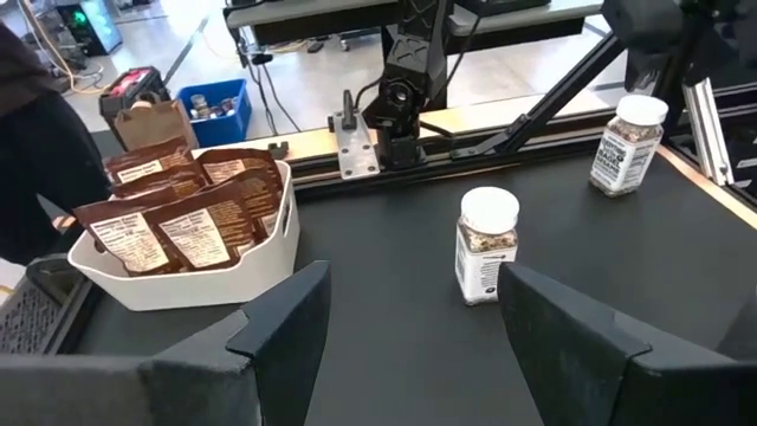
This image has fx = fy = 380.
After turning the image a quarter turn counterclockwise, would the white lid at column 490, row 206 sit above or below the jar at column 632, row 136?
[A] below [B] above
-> A
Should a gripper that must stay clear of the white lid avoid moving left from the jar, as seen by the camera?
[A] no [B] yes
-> B
